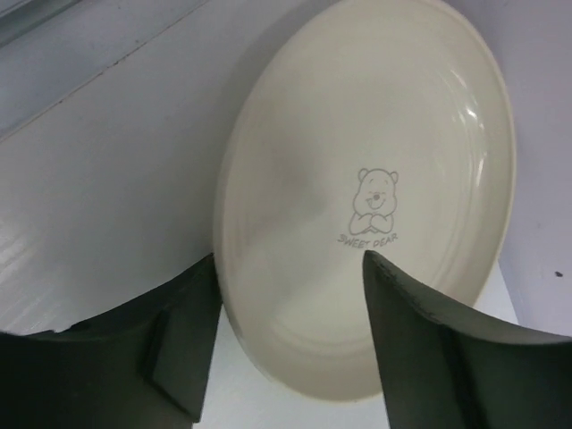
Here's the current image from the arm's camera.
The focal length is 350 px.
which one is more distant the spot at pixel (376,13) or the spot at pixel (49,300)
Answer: The spot at pixel (376,13).
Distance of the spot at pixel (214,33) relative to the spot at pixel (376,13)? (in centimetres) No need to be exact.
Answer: 7 cm.
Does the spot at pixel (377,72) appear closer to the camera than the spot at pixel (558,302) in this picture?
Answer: Yes.
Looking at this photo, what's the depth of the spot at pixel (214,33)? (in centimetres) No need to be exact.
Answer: 13 cm.
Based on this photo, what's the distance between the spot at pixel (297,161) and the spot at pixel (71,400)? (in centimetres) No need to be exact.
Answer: 12 cm.
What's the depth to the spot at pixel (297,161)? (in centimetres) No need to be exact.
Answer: 15 cm.
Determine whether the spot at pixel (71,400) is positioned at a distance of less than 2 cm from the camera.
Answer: No.
